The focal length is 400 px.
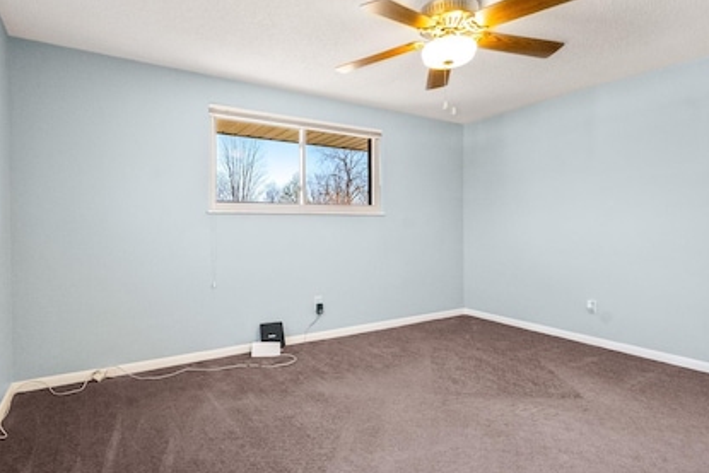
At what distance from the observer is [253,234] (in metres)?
3.66

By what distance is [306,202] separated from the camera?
4054mm

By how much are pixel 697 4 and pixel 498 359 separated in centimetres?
276

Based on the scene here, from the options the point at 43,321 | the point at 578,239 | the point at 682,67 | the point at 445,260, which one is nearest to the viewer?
the point at 43,321

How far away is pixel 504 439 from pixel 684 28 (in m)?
2.88

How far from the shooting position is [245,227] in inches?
142

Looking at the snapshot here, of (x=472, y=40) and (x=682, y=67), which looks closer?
(x=472, y=40)

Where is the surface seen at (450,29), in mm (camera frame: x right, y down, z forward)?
(524, -1160, 2286)

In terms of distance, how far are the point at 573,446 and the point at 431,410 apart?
2.48 ft

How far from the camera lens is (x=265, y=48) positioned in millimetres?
2893

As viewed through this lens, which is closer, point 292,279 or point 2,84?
point 2,84

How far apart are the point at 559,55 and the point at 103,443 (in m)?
3.98

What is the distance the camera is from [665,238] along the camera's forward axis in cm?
359

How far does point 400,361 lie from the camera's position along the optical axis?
11.5 ft

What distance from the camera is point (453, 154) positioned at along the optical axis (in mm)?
5203

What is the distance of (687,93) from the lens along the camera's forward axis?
11.2 ft

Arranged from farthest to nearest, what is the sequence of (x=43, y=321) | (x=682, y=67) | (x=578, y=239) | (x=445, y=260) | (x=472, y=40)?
(x=445, y=260) > (x=578, y=239) > (x=682, y=67) > (x=43, y=321) > (x=472, y=40)

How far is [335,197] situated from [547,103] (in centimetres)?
243

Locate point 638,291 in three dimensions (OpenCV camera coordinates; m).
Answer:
(2.46, 0.47, 3.74)

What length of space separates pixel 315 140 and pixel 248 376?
7.74 ft

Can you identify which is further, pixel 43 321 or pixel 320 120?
pixel 320 120

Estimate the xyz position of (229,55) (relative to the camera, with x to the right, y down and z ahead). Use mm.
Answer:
(-960, -1379, 2984)

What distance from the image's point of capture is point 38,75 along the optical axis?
2.69m
